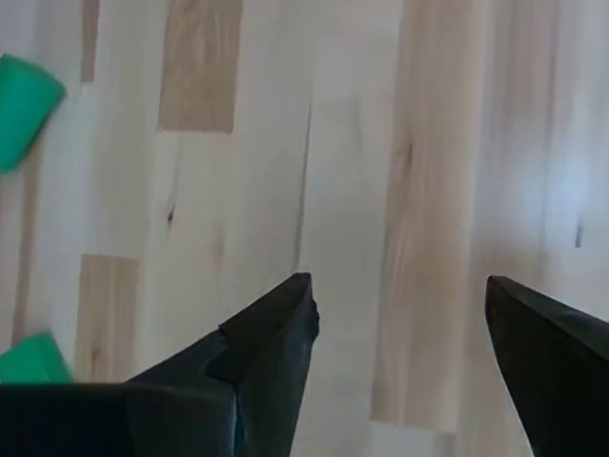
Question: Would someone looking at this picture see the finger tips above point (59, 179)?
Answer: No

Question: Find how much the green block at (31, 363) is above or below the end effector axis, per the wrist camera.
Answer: Down 106 mm

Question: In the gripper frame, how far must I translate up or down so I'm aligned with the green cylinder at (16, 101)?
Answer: Up 33 mm

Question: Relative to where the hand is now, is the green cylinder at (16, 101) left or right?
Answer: Left

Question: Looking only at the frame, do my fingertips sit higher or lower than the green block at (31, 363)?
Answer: Higher

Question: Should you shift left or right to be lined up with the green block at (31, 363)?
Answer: Left

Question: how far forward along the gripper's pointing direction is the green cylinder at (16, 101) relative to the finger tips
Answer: 147 mm

